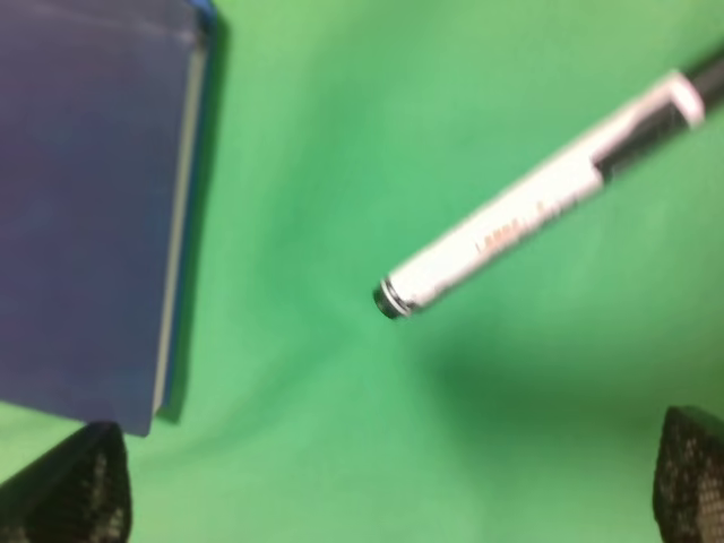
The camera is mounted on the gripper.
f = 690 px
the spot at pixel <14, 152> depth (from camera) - 22 centimeters
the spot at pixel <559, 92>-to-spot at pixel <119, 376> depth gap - 5 centimeters
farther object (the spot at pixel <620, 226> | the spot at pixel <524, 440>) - the spot at pixel <524, 440>
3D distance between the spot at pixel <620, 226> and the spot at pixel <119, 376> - 18 centimeters
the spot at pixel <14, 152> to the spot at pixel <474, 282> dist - 16 centimeters
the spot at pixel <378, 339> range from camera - 24 centimeters
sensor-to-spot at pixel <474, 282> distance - 23 centimeters
